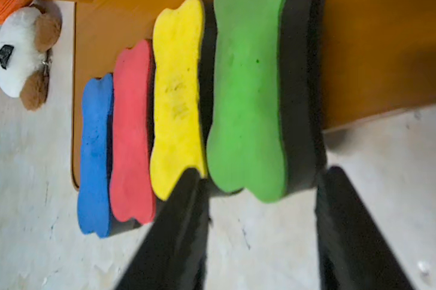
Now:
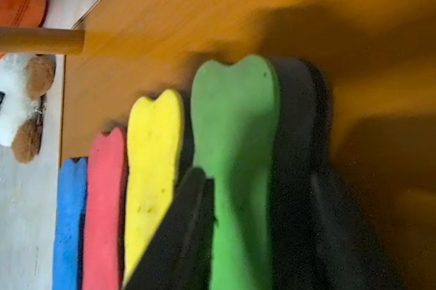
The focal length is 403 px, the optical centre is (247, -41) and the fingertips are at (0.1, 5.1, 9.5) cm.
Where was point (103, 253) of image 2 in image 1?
[133, 136]
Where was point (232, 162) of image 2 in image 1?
[250, 31]
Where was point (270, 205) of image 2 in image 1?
[279, 55]
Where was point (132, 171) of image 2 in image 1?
[158, 66]
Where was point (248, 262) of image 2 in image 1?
[261, 95]
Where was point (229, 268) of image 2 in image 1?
[247, 102]
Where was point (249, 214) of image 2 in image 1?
[263, 64]
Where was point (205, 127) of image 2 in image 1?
[226, 13]
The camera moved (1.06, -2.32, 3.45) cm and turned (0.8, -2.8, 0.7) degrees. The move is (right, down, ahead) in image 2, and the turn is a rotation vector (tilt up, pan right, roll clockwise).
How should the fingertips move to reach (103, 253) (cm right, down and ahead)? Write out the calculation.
Same point in image 1: (133, 136)
Lens distortion: small
Corrected for the turn = (133, 136) rotated by (-0.8, 2.8, -0.7) degrees = (156, 142)
Shift in y = 142 - 253 = -111 px
Pixels from centre = 142 - (-41) = 183 px
Depth = (focal length · move down - pixels from centre · move ahead) / shift = (403 · (-2.32) - 183 · 3.45) / (-111) = (-934.96 - 631.35) / (-111) = -1566.31 / (-111) = 14.1 cm
Right of the camera ≈ -5.1 cm
Down from the camera ≈ 9.7 cm
From the fingertips = (right, down, depth) - fingertips = (-5.1, 9.7, 14.1) - (0.1, 5.1, 9.5) = (-5.2, 4.6, 4.6) cm
Would the fingertips close on that exact spot? no
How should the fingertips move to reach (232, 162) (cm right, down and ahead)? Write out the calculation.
Same point in image 1: (250, 31)
Lens distortion: small
Corrected for the turn = (250, 31) rotated by (-0.8, 2.8, -0.7) degrees = (271, 37)
Shift in y = 37 - 162 = -125 px
Pixels from centre = 37 - (-41) = 78 px
Depth = (focal length · move down - pixels from centre · move ahead) / shift = (403 · (-2.32) - 78 · 3.45) / (-125) = (-934.96 - 269.1) / (-125) = -1204.06 / (-125) = 9.6 cm
Right of the camera ≈ -0.4 cm
Down from the camera ≈ 4.6 cm
From the fingertips = (right, down, depth) - fingertips = (-0.4, 4.6, 9.6) - (0.1, 5.1, 9.5) = (-0.5, -0.5, 0.1) cm
Would the fingertips close on that exact spot? yes
